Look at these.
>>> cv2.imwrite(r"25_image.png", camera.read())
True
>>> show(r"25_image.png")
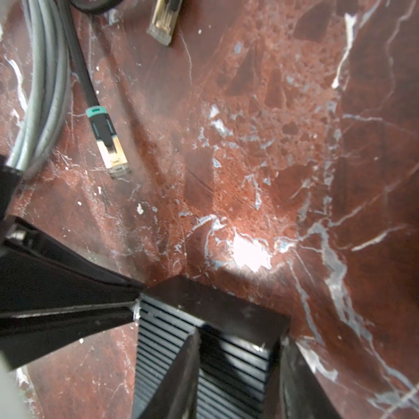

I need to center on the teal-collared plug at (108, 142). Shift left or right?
Left
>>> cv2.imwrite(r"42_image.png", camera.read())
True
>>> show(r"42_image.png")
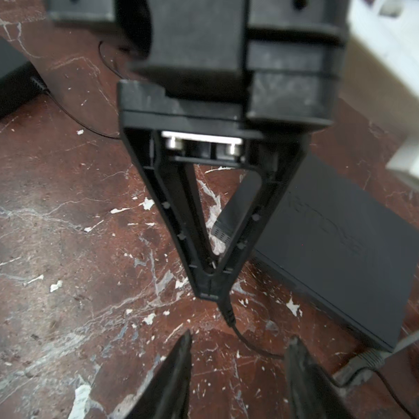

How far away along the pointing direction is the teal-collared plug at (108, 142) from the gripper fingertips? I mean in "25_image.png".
74mm
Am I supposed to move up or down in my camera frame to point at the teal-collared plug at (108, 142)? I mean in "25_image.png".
Up
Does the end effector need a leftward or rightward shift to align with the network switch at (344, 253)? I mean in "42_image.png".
Right
